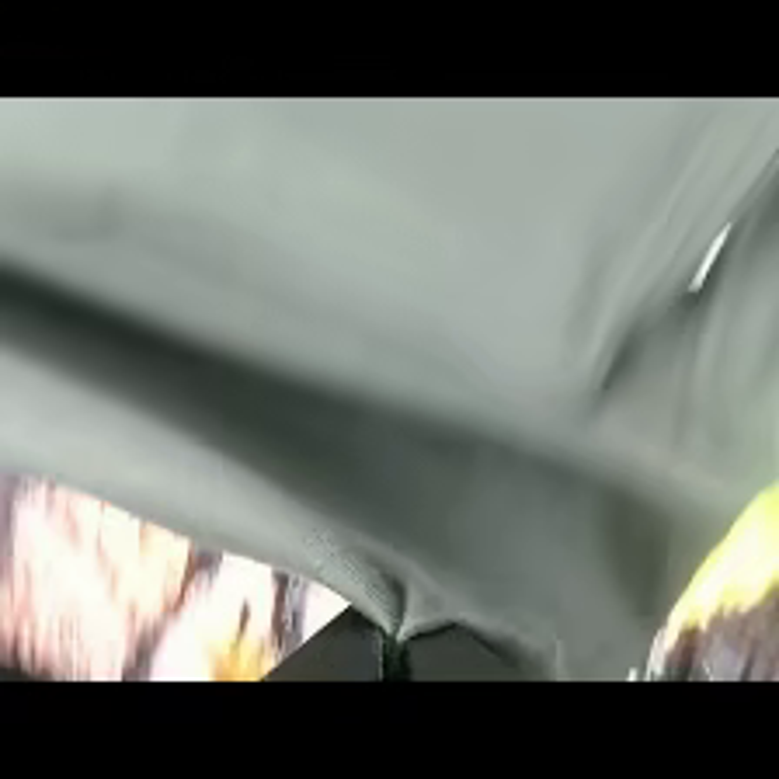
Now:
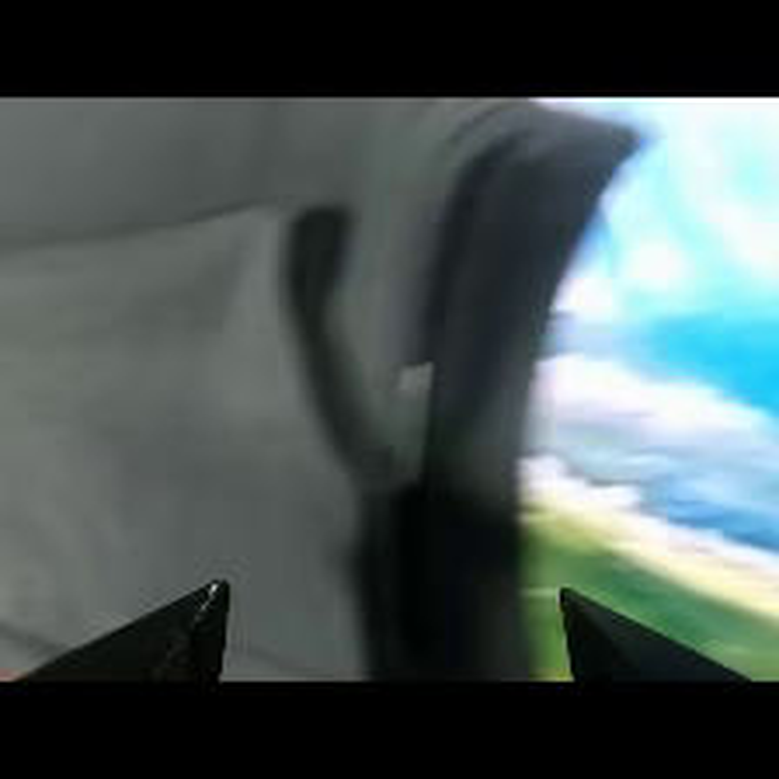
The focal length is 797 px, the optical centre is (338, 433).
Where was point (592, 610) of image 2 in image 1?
on the gripper
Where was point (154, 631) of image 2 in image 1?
on the gripper
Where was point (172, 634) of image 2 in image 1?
on the gripper
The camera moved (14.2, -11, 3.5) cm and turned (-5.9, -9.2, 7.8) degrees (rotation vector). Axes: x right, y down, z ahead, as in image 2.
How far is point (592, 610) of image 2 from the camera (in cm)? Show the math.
In image 1: it moves with the camera, so can't triangulate
Depth by eye ≈ 14.7 cm
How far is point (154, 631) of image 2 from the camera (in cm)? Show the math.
In image 1: it moves with the camera, so can't triangulate
Depth by eye ≈ 13.3 cm
